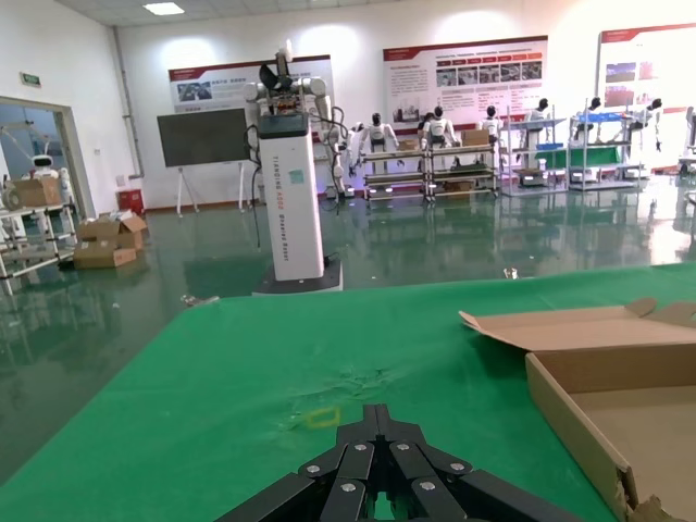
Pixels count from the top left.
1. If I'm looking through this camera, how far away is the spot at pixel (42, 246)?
Roughly 483.2 cm from the viewpoint.
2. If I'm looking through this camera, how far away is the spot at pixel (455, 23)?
Roughly 630.4 cm from the viewpoint.
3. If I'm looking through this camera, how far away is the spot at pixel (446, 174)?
Roughly 596.1 cm from the viewpoint.
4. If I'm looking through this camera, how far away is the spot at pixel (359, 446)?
Roughly 14.5 cm from the viewpoint.
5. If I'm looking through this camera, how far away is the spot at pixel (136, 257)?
Roughly 470.1 cm from the viewpoint.
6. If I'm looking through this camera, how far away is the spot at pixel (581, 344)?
Roughly 55.4 cm from the viewpoint.
